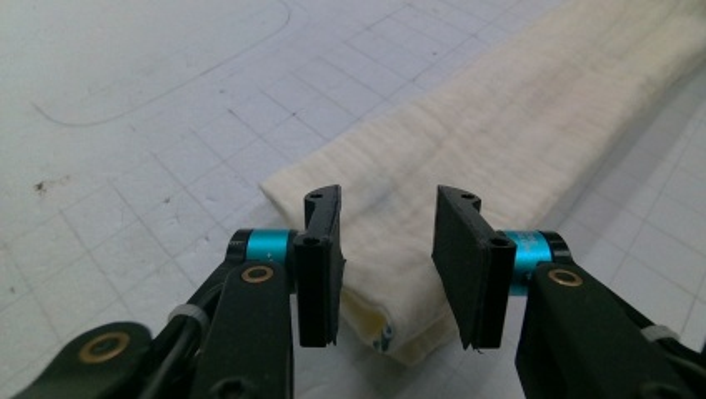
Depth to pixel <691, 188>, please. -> 15.6 cm or so.
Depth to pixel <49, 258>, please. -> 12.8 cm or so.
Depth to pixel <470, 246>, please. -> 7.6 cm or so.
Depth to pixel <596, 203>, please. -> 15.0 cm or so.
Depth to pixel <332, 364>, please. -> 11.2 cm or so.
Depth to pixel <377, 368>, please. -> 11.2 cm or so.
